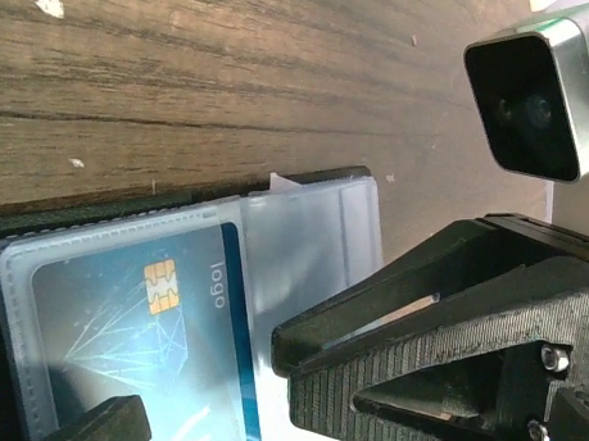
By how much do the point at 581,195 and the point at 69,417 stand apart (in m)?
0.147

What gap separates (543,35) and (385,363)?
87 millimetres

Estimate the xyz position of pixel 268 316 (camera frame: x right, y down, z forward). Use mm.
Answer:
(-7, 28, 146)

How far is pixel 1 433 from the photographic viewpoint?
0.091 m

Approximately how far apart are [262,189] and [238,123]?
0.021 meters

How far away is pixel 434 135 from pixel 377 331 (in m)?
0.186

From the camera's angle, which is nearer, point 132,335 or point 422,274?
point 132,335

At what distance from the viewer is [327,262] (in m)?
0.169

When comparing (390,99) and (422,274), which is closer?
(422,274)

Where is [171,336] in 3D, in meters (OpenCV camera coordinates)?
(-0.028, 0.026, 0.116)

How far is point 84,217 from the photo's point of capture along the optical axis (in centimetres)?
10.6

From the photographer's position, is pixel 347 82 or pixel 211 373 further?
pixel 347 82

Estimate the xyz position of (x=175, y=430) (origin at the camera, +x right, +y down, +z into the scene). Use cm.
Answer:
(-2.7, 4.9, 11.7)

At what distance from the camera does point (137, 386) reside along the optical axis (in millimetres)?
109

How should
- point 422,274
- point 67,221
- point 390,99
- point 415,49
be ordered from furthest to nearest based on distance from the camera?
point 415,49, point 390,99, point 422,274, point 67,221

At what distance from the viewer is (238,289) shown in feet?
0.440

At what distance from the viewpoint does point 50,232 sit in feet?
0.319

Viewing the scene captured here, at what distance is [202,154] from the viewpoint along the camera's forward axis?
0.136 m

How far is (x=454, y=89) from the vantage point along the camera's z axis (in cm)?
31.0

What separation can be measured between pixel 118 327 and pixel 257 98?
0.264 feet

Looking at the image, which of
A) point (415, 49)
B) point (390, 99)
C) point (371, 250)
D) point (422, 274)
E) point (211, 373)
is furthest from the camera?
point (415, 49)

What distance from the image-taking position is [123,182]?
0.117 m

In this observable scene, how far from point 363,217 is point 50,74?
11.5 centimetres
